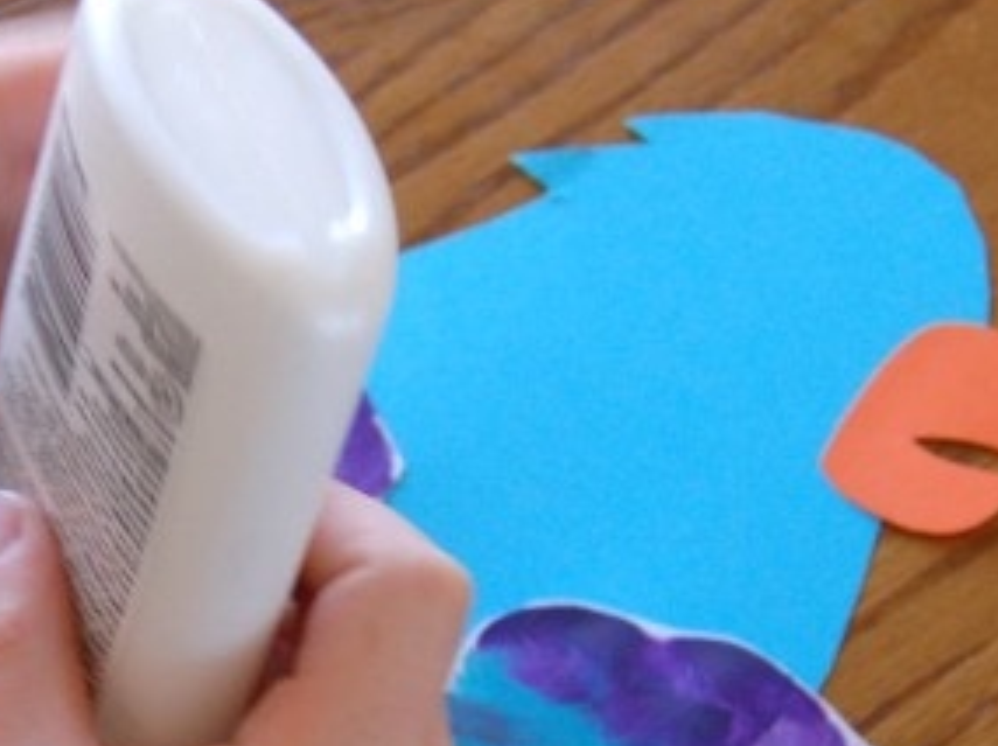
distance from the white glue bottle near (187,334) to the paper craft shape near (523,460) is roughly 8.3 inches
